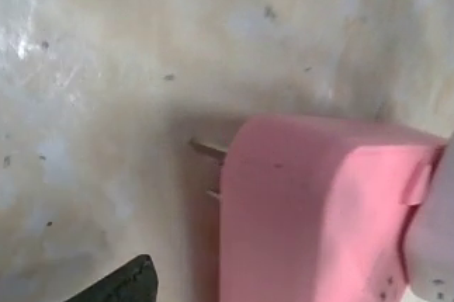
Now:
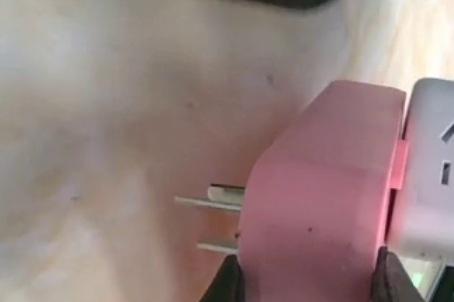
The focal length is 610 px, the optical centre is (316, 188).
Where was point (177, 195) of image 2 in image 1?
[180, 181]
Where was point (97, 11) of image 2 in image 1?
[2, 9]
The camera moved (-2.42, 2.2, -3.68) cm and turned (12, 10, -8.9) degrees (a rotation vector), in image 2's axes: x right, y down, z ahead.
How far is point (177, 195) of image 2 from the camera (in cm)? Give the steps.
Same point in image 1: (180, 181)
Lens distortion: small
Without the rotation = (180, 181) rotated by (-12, -10, 8.9) degrees = (52, 282)
Parallax in x = 52 − 177 = -125 px
Pixels from centre = 52 − 316 = -264 px
Depth = (focal length × move right − pixels from centre × move ahead) / parallax = (610 × (-2.42) − (-264) × (-3.68)) / (-125) = (-1476.2 − 971.52) / (-125) = -2447.72 / (-125) = 19.6 cm
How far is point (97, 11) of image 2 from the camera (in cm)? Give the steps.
Same point in image 1: (2, 9)
Lens distortion: small
Without the rotation = (2, 9) rotated by (-12, -10, 8.9) degrees = (-102, 73)
Parallax in x = -102 − 97 = -199 px
Pixels from centre = -102 − 316 = -418 px
Depth = (focal length × move right − pixels from centre × move ahead) / parallax = (610 × (-2.42) − (-418) × (-3.68)) / (-199) = (-1476.2 − 1538.24) / (-199) = -3014.44 / (-199) = 15.1 cm
